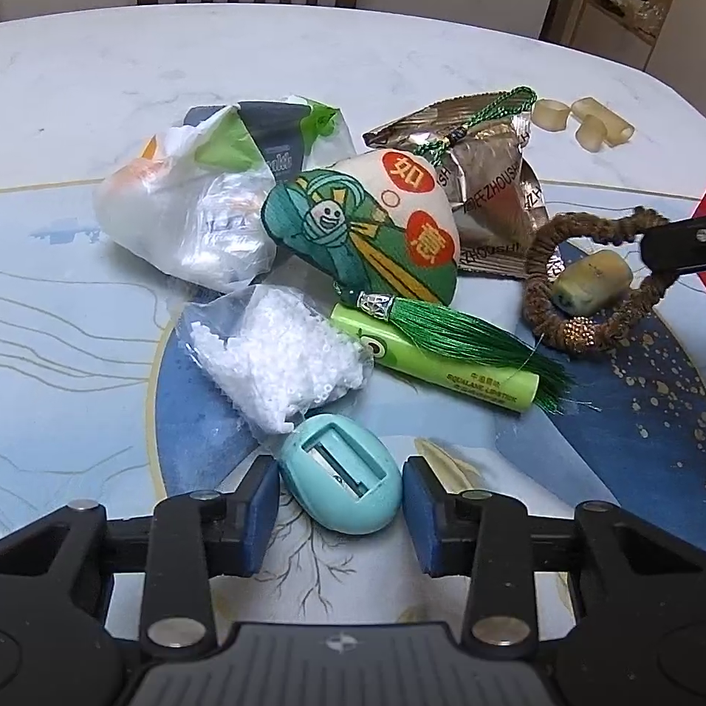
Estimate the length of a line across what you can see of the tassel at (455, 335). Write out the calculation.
Physical size ≈ 1.8 cm
Edges: (445, 357), (466, 313)
Apparent size = √((466 - 445)² + (357 - 313)²) = 49 px
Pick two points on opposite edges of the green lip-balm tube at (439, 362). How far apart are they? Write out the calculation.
Physical size ≈ 7.7 cm
Edges: (335, 326), (534, 396)
Apparent size = √((534 - 335)² + (396 - 326)²) = 211 px
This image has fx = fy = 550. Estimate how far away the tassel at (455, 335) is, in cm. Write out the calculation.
Depth = focal length × physical size / apparent size = 550 × 1.8 / 49 = 20.2 cm
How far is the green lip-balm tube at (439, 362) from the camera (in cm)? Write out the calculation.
Depth = focal length × physical size / apparent size = 550 × 7.7 / 211 = 20.1 cm
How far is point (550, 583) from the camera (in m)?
0.159
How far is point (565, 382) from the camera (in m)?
0.210
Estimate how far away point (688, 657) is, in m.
0.046
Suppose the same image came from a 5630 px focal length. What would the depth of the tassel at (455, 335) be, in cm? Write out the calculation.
Depth = focal length × physical size / apparent size = 5630 × 1.8 / 49 = 206.8 cm
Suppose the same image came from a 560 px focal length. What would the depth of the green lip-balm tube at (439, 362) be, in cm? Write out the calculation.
Depth = focal length × physical size / apparent size = 560 × 7.7 / 211 = 20.4 cm
